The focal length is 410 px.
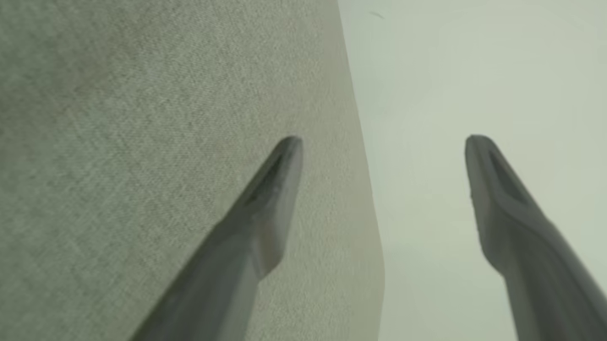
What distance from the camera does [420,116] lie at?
532 mm

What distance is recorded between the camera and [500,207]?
0.077 meters

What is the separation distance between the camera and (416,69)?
0.491m

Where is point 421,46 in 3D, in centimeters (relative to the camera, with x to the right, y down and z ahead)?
(14.2, -15.0, 46.9)

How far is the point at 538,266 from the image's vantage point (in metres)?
0.066

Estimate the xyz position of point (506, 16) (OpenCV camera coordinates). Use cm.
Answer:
(22.4, -17.1, 41.2)

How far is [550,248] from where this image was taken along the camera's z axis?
0.067 m

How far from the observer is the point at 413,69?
0.492 meters

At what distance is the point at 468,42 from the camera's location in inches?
17.50

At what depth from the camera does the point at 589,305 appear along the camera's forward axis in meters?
0.058

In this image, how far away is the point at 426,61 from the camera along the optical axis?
0.477 metres

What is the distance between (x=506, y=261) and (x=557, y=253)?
0.43 inches

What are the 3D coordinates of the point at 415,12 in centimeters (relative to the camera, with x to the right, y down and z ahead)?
(12.8, -18.2, 44.7)
